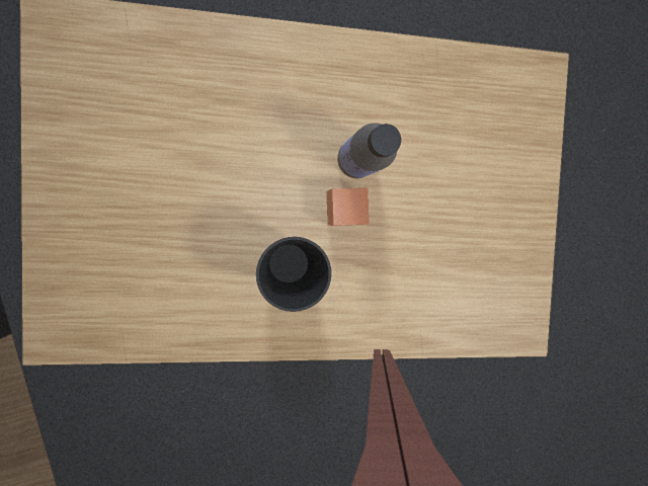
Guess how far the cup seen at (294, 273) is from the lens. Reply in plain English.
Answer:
The depth of the cup seen at (294, 273) is 482 millimeters.
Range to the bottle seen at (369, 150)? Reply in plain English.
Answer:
The bottle seen at (369, 150) has a depth from the camera of 383 millimeters.
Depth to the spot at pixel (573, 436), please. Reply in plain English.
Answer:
The distance between the camera and the spot at pixel (573, 436) comes out to 563 millimeters.
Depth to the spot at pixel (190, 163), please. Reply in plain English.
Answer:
Along the camera's viewing axis, the spot at pixel (190, 163) is 459 millimeters out.
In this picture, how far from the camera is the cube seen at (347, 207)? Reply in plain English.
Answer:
Along the camera's viewing axis, the cube seen at (347, 207) is 448 millimeters out.
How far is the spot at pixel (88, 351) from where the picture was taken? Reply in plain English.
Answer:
Looking through the camera, the spot at pixel (88, 351) is about 455 millimeters away.
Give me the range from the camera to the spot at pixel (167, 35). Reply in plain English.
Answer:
From the viewpoint of this photo, the spot at pixel (167, 35) is 447 millimeters away.
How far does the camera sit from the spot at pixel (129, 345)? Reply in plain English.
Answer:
The spot at pixel (129, 345) is at a depth of 462 millimeters.
